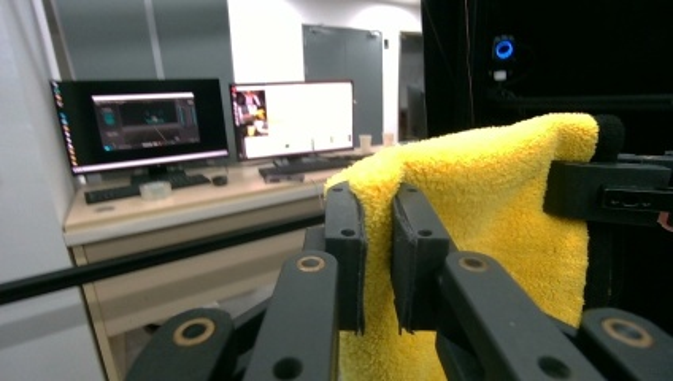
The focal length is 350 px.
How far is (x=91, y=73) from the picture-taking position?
58.13 inches

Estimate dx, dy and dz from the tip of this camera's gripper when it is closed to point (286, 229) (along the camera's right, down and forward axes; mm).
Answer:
(-161, 109, 926)

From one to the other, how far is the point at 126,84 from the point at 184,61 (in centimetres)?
35.6

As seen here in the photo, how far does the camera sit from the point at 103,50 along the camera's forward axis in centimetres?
147.6

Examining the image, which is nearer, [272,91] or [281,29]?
[272,91]

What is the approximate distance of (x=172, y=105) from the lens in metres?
1.452

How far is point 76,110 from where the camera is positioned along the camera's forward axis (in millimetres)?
1294

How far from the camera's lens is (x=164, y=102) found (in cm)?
143.4

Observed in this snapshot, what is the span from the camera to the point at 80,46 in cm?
143.6

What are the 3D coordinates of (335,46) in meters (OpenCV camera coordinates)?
(-0.017, -2.022, 4.827)

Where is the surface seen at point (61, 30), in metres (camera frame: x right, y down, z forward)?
(-1.124, -0.652, 1.394)

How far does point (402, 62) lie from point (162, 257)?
5.386 m

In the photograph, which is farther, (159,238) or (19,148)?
(159,238)

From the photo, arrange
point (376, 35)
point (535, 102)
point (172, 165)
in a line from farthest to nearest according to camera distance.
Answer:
point (376, 35) > point (172, 165) > point (535, 102)

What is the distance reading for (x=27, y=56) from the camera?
1.045 metres

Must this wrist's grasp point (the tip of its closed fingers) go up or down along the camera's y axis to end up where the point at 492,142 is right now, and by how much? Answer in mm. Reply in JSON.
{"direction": "up", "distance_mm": 27}

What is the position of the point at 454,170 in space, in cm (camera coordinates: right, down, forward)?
(4.3, -0.7, 12.6)

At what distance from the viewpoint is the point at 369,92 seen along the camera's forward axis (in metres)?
5.284

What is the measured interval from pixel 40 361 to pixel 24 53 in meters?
0.929

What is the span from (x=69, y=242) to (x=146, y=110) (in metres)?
0.624

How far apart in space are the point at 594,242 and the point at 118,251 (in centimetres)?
125.9

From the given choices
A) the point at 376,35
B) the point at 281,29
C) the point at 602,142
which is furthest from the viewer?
the point at 376,35

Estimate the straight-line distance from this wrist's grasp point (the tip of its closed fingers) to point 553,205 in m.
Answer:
0.090

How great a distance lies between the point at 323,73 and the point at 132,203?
4.023 m

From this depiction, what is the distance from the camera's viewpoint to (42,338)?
1.039 m

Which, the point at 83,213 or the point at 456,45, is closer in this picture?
the point at 83,213

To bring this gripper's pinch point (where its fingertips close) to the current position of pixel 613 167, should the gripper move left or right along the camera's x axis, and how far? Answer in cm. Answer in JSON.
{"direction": "right", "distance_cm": 10.0}
